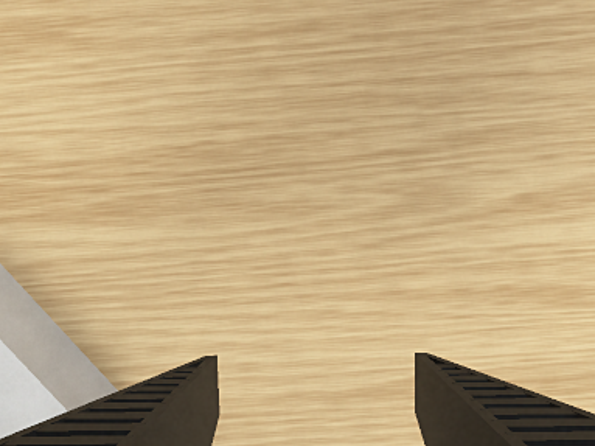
Prompt: Check whether the end effector's approach axis comes within 4 centimetres of pixel (459, 149). (yes/no)
Response: no

Prompt: What lateral offset do the fingertips have to make up to be aligned with pixel (342, 153), in cm?
Response: 1.1 centimetres right

Prompt: How far does the TCP still need to travel forward to reach the level of pixel (459, 149), in cm?
Response: 7.0 centimetres

Prompt: What's the forward offset of pixel (342, 153) from the fingertips along the tool axis, in cm?
Response: 6.9 centimetres

Prompt: In its own camera frame, must the tool tip rise or drop to point straight at pixel (342, 153)?
Response: up

